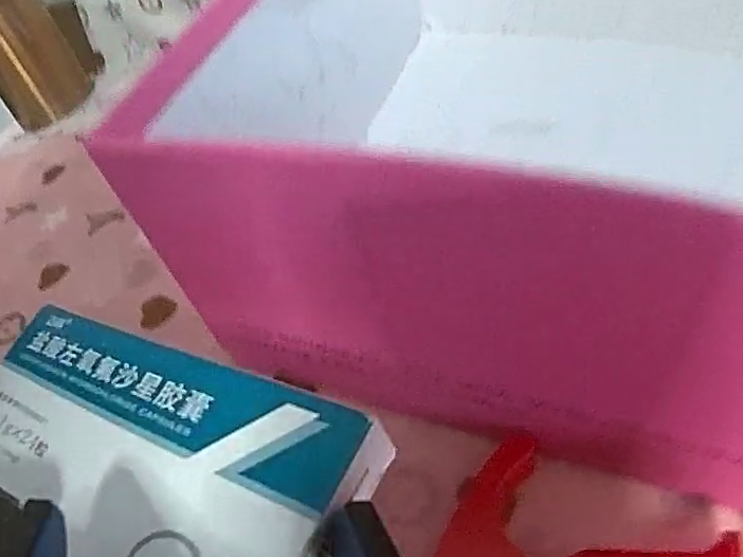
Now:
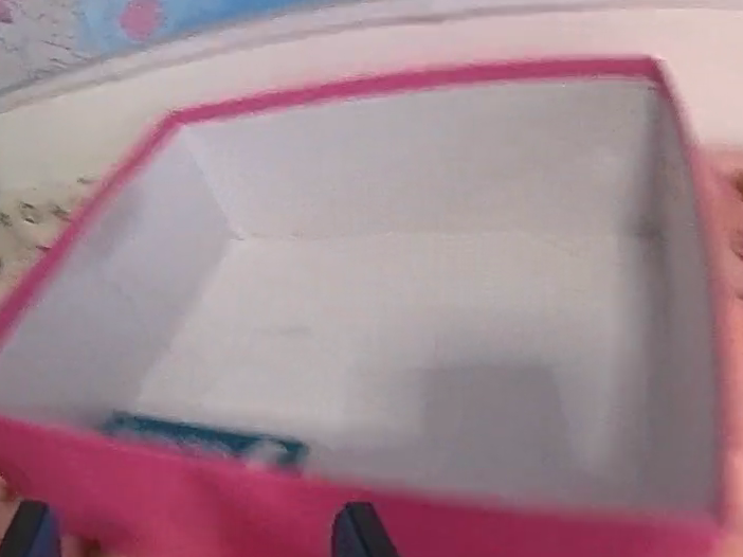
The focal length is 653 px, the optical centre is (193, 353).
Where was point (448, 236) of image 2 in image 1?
[690, 53]
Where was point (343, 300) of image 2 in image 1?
[586, 100]
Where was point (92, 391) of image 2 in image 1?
hidden
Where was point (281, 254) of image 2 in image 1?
[490, 47]
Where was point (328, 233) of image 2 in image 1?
[547, 30]
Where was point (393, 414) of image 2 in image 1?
hidden
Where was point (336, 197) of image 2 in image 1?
out of view
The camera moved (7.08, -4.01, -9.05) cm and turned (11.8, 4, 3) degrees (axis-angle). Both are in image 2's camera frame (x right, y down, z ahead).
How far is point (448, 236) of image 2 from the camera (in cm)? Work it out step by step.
Match in image 1: (690, 53)
Lens distortion: too large to triangulate
Depth ≈ 35.8 cm
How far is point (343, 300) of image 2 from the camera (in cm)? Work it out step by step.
Match in image 1: (586, 100)
Lens distortion: too large to triangulate
Depth ≈ 36.2 cm
